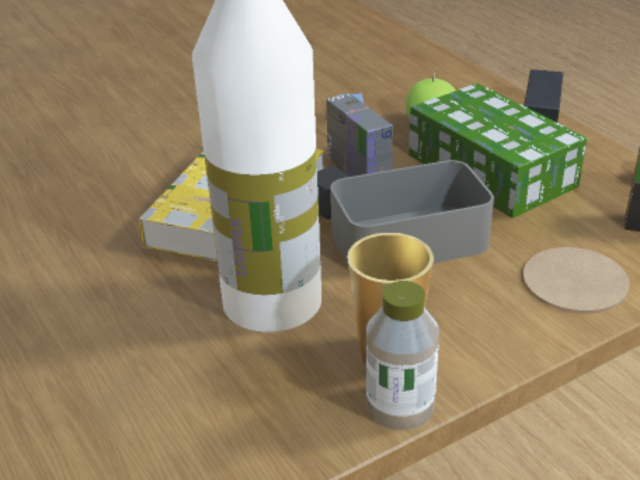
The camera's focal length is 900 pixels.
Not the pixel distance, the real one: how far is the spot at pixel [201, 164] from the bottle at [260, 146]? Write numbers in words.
Two hundred eighty-four millimetres
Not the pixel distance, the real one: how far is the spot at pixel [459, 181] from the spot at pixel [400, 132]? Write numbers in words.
One hundred seventy-eight millimetres
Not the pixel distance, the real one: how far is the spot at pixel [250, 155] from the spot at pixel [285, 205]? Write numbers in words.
Fifty-three millimetres
